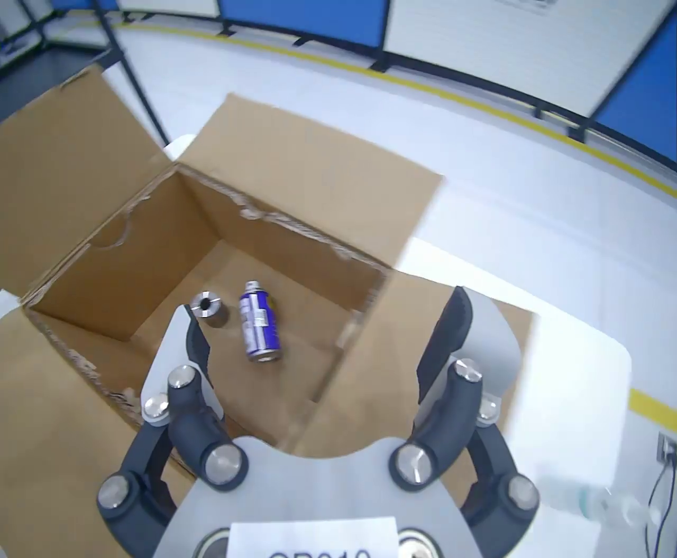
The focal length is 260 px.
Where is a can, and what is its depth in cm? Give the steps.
Location: (259, 324)
Endpoints: (252, 281), (265, 361)
Size in pixels = √((265 - 252)² + (361 - 281)²) = 81 px
Actual size ≈ 11.4 cm
Depth = focal length × actual size / size in pixels = 260 × 11.4 / 81 = 36.6 cm
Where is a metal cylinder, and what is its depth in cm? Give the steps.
Location: (208, 307)
Endpoints: (194, 296), (226, 322)
Size in pixels = √((226 - 194)² + (322 - 296)²) = 41 px
Actual size ≈ 5.7 cm
Depth = focal length × actual size / size in pixels = 260 × 5.7 / 41 = 36.1 cm
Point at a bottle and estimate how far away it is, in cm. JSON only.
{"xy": [593, 502], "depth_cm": 23.2}
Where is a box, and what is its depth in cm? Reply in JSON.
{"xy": [113, 233], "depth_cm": 29.0}
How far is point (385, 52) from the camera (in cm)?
187.0
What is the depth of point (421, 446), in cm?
5.7
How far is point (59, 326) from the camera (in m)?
0.258
